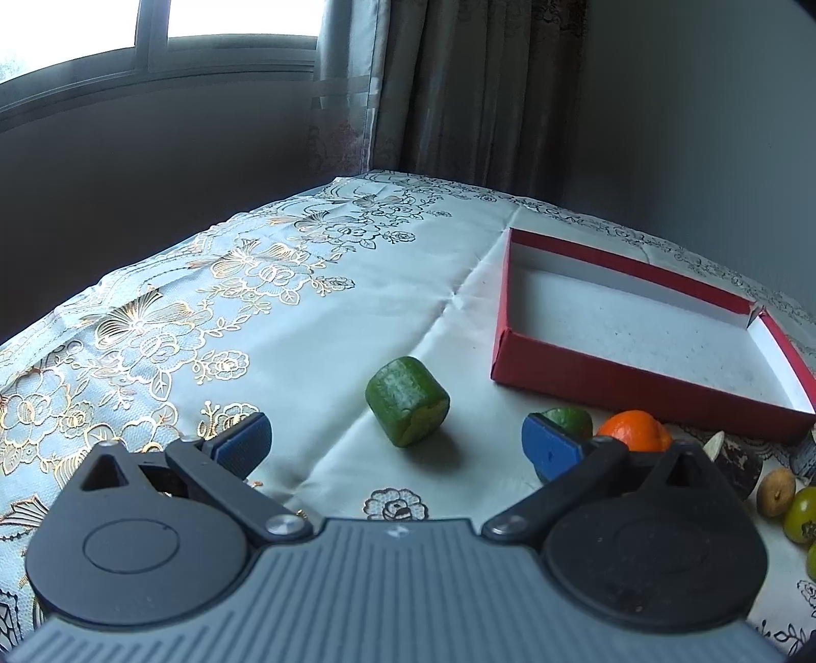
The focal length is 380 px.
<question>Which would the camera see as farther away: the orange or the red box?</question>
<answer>The red box sits farther back.</answer>
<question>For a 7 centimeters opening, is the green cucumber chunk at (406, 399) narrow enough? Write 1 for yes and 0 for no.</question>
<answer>1</answer>
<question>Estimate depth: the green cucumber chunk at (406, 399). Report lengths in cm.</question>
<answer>The green cucumber chunk at (406, 399) sits about 16.0 centimeters away.</answer>
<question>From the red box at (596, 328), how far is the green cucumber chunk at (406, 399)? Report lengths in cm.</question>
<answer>Approximately 18.5 centimeters.</answer>
